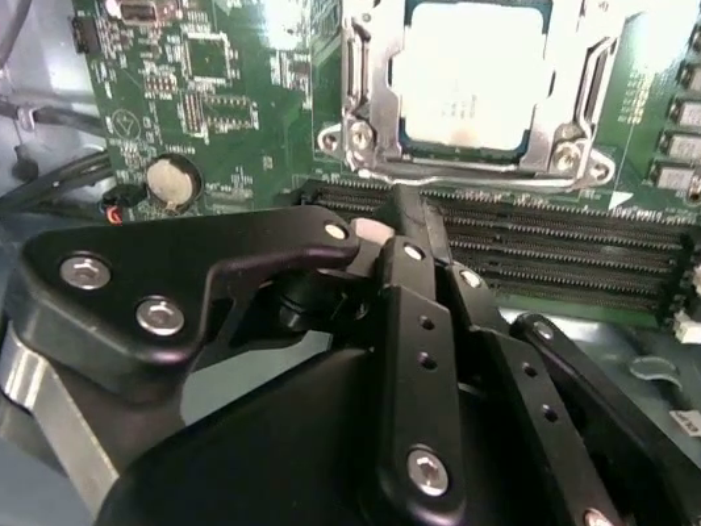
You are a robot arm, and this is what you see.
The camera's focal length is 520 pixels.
camera-to-pixel (x=28, y=145) distance (cm): 25.2
camera depth of pixel (x=90, y=178) (cm): 24.2
nearer item, pixel (x=75, y=134) vs pixel (x=574, y=112): pixel (x=574, y=112)
camera range to pixel (x=276, y=446) (cm): 6.7
pixel (x=545, y=104) range from camera (cm): 16.0
depth reading for pixel (x=133, y=443) (cm): 6.6
